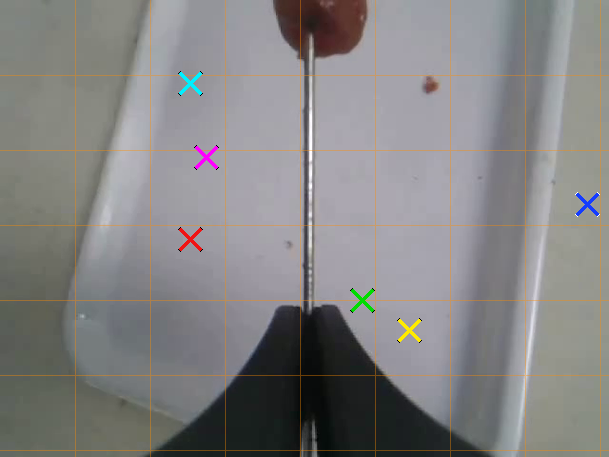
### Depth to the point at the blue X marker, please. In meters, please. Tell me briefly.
0.155m or so.

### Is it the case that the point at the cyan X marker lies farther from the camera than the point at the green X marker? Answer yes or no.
yes

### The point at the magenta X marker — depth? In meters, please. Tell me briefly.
Somewhere near 0.217m.

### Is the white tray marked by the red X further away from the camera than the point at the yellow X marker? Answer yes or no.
yes

